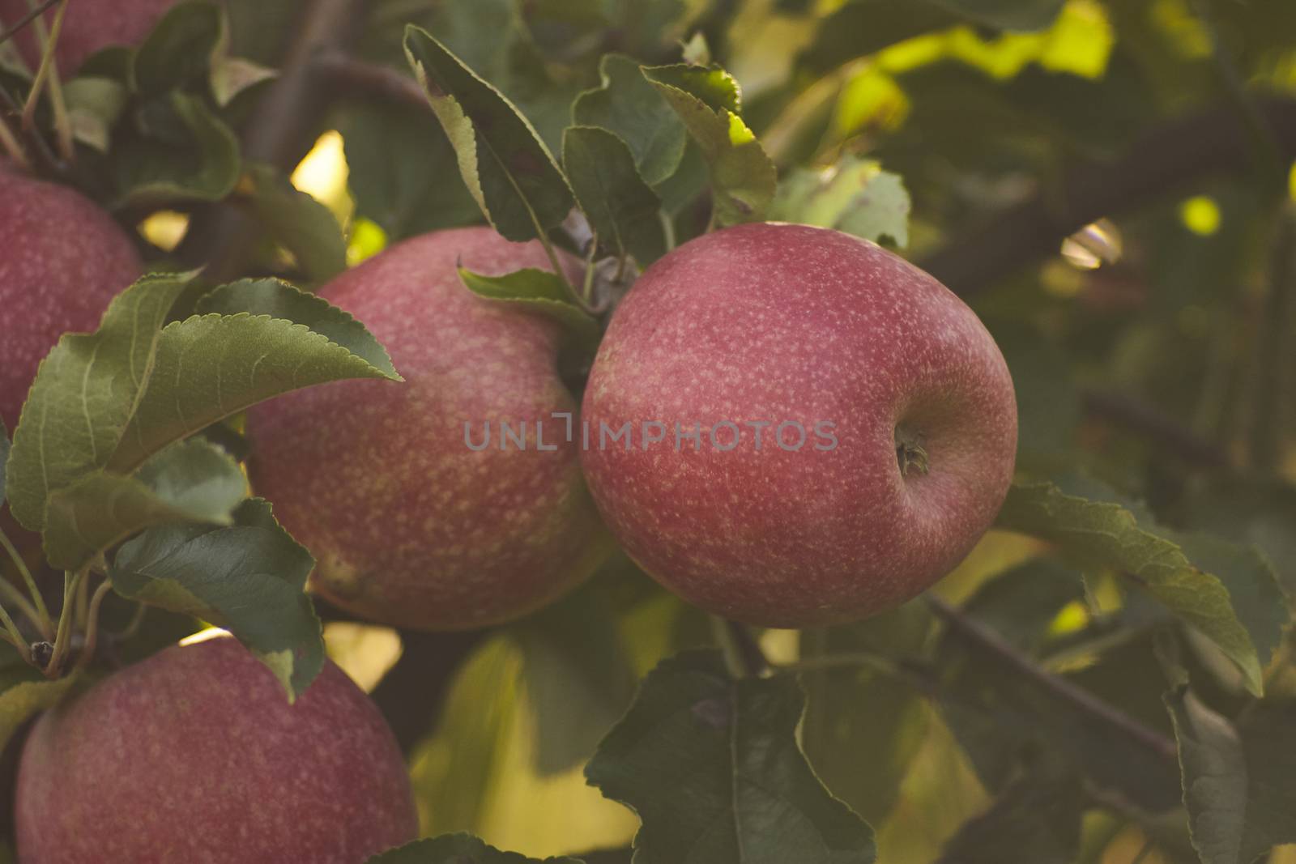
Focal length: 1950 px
Depth check: which is nearer the camera, the thin twig located at <1050, 679> or the apple with speckled skin located at <796, 427>? The apple with speckled skin
I need to know: is the spot at pixel <194, 728> nearer the camera than the spot at pixel <895, 659> is? (Y/N) Y
What's the camera depth reading for the spot at pixel <300, 418>? Write numbers in words. Thirty-seven centimetres
How far back from the lens is the green leaf located at <243, 367>? Write numbers in words. Thirty-three centimetres
Please give distance of the spot at pixel <895, 659> from the thin twig located at <1050, 679>. Write numbers in words. Four centimetres
